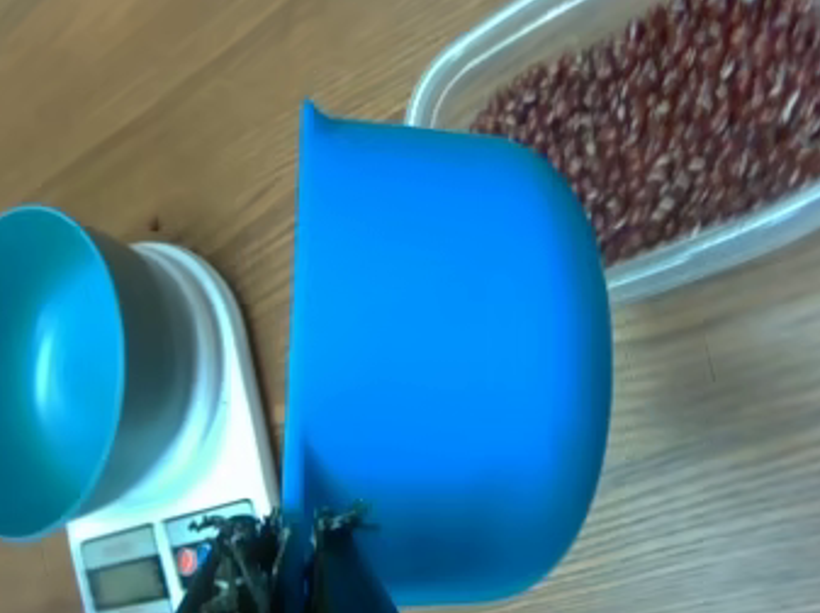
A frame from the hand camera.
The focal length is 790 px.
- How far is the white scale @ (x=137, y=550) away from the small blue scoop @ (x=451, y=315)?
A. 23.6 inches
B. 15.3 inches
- B. 15.3 inches
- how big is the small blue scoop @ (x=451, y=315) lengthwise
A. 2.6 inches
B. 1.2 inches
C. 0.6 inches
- A. 2.6 inches
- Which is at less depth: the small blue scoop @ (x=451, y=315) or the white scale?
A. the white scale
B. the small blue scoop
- B. the small blue scoop
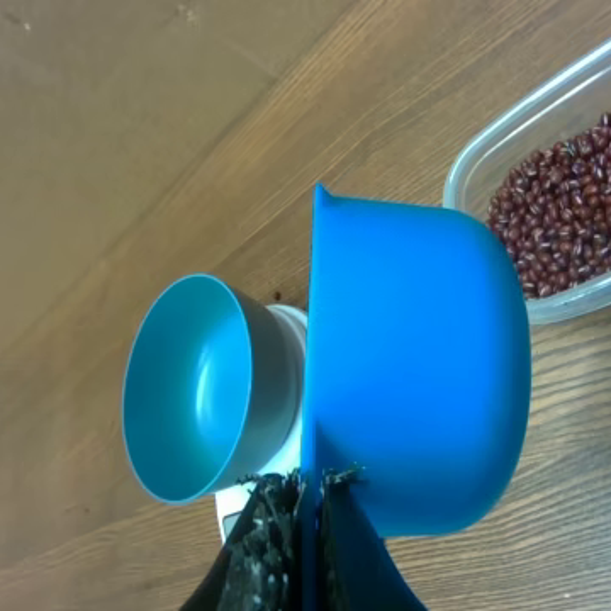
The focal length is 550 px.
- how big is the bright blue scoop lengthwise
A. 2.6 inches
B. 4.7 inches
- A. 2.6 inches
